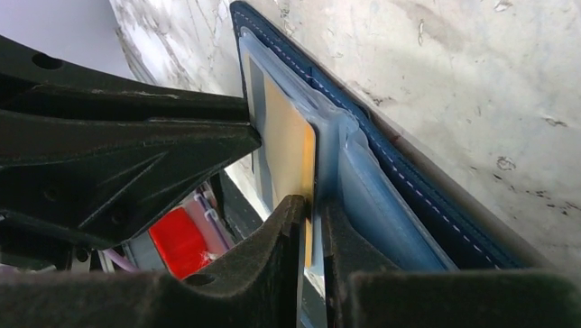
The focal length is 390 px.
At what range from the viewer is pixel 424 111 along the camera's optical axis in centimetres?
8.9

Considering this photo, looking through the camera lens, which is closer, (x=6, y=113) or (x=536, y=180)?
(x=536, y=180)

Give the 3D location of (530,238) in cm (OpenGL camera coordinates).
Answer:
(4.9, -1.5, -7.6)

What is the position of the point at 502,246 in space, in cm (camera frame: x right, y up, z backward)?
(4.7, -1.8, -8.3)

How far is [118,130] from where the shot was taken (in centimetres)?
14.4

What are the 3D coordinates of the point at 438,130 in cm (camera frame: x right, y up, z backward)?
(3.4, 0.8, -8.8)

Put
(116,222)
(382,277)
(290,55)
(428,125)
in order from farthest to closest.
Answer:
(116,222) > (290,55) > (428,125) > (382,277)

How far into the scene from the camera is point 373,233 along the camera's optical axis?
112 mm

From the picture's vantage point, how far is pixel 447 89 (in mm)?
80

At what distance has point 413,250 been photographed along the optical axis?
96 mm

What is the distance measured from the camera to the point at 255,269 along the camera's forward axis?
0.08 meters

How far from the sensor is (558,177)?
65 millimetres

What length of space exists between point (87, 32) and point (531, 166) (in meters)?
0.67

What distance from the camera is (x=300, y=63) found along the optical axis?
127 mm

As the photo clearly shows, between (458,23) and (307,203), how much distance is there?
0.09m

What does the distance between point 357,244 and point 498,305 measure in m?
0.06

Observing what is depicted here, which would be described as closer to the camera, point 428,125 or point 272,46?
point 428,125

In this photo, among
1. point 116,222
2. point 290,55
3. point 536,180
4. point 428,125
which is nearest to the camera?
point 536,180

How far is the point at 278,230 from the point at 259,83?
6.4cm

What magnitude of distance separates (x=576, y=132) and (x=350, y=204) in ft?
0.23

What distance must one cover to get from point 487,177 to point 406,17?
39mm

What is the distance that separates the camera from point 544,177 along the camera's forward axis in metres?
0.07

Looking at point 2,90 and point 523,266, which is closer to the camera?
point 523,266
